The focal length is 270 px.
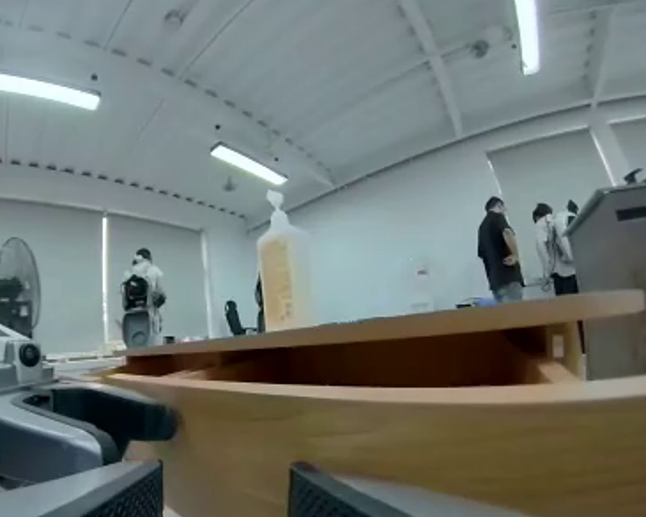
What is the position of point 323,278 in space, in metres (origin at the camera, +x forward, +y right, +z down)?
(4.238, 0.006, 0.307)

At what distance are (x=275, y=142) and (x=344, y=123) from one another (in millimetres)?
839

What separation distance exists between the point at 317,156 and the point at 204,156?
1505 mm

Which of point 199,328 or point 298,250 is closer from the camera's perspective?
point 298,250

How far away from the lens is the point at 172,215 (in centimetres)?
384.1

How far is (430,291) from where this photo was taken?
3.34 metres

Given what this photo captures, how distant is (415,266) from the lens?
361.7 cm

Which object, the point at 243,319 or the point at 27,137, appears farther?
the point at 243,319

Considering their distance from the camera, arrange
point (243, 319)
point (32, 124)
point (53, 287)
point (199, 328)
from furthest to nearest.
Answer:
1. point (243, 319)
2. point (199, 328)
3. point (53, 287)
4. point (32, 124)

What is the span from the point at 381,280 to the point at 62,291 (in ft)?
13.81

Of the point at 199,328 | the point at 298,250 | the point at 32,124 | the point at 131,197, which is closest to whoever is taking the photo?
the point at 298,250

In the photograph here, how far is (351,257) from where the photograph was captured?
4.08 metres

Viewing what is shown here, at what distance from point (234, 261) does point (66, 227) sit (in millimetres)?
2824

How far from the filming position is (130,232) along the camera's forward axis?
3308mm

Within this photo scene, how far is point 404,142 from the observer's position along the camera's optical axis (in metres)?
3.79

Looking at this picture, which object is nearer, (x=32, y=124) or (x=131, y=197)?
(x=32, y=124)

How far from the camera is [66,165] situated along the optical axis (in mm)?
2390

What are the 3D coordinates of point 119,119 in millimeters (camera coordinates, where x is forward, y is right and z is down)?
(2235, -1930, -1603)

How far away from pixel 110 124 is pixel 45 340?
2.65m

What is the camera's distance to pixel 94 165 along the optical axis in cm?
262.4

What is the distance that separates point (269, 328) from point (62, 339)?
3.45 metres

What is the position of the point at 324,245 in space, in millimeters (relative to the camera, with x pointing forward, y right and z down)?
(4342, 31, -206)

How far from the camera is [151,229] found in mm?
3614
